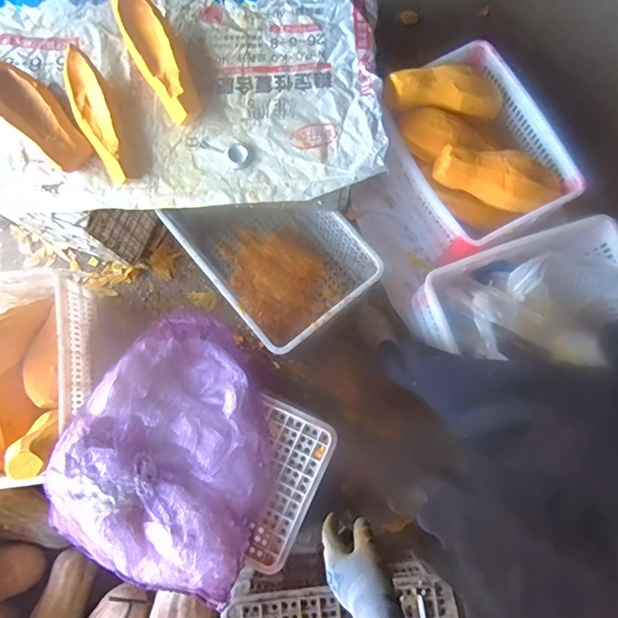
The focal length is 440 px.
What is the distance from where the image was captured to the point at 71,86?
3.348ft

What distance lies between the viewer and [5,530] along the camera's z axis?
42.65 inches

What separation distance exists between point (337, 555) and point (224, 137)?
2.970 ft

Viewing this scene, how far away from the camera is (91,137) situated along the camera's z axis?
1.003 meters

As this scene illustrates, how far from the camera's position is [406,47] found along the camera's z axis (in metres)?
1.691

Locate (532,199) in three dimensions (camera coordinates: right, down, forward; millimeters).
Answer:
(559, -274, 1096)

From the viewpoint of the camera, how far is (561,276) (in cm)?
109.4

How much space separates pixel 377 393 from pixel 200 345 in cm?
57.1

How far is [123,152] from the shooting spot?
1.016 metres

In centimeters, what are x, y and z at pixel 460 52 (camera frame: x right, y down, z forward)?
(40.6, -68.7, 117.4)

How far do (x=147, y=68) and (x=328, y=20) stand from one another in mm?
458

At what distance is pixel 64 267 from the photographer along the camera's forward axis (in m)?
1.311

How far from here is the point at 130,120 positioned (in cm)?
103.2

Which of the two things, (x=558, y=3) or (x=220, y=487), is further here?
(x=558, y=3)

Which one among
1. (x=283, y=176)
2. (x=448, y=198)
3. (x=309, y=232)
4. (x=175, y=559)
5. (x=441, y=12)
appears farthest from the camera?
(x=441, y=12)

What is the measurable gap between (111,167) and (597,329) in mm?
1209

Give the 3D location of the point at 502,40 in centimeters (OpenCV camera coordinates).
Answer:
(69.8, -96.9, 157.8)

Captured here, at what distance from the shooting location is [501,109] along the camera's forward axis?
1.246 meters

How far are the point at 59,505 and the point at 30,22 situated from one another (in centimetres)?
114.1

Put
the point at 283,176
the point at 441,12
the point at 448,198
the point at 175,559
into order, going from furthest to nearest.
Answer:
the point at 441,12, the point at 448,198, the point at 283,176, the point at 175,559

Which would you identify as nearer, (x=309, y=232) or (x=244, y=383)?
(x=244, y=383)

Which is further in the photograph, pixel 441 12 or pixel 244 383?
pixel 441 12

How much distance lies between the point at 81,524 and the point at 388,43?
1850 mm
